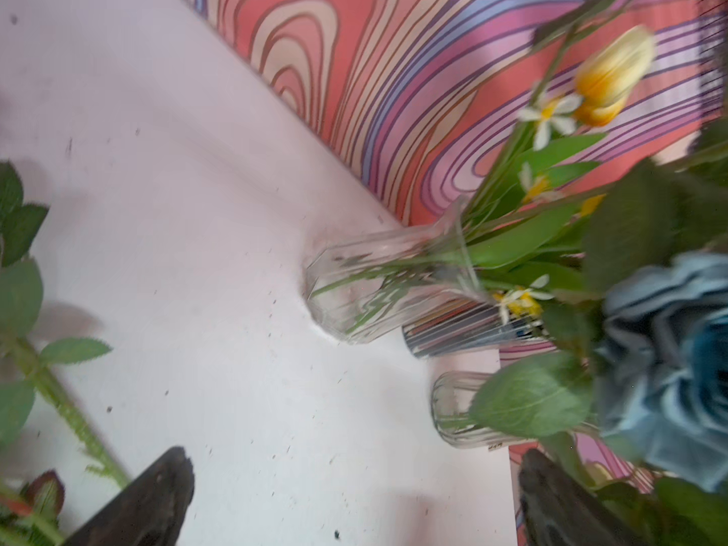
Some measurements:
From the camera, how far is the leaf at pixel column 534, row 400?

Maybe 14.9cm.

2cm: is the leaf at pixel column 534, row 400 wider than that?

yes

